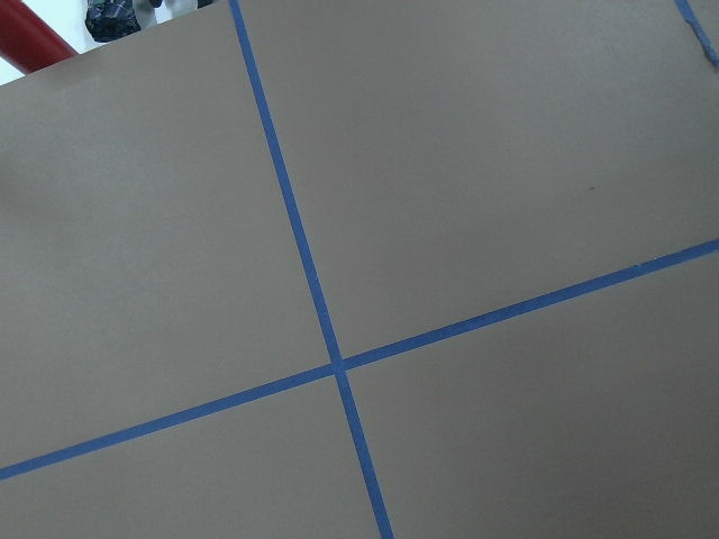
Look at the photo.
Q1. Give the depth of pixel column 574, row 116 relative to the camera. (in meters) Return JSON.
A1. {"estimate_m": 0.47}

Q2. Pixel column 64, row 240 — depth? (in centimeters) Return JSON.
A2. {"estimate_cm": 52}

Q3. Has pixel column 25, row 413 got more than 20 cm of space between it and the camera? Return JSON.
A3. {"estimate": true}

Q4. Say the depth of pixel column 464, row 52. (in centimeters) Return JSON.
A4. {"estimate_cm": 50}

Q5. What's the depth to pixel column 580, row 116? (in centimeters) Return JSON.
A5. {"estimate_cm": 47}

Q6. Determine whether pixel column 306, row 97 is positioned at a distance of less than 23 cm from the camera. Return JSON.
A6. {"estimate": false}

